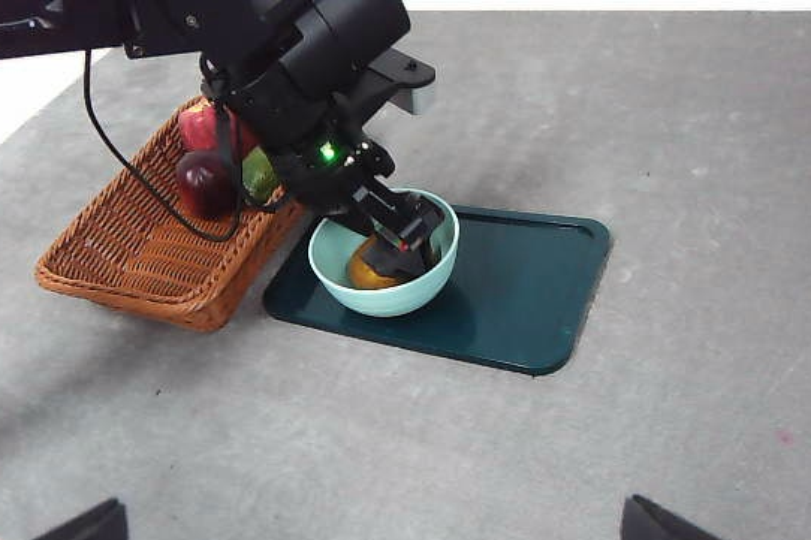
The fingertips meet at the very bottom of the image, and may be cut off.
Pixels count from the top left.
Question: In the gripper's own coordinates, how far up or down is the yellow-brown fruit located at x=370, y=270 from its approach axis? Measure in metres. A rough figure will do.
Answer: 0.06 m down

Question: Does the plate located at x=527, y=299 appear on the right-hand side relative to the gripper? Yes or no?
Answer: yes

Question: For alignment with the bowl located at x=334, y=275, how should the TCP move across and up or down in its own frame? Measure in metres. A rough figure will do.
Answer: 0.03 m to the left, 0.06 m down

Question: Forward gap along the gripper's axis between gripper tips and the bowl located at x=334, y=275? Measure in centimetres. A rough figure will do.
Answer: 42 cm

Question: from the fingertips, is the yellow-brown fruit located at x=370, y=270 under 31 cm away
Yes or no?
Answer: no

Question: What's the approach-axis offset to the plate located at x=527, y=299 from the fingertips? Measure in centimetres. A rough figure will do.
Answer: 41 cm

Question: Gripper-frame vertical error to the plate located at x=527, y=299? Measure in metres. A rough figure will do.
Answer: 0.08 m down

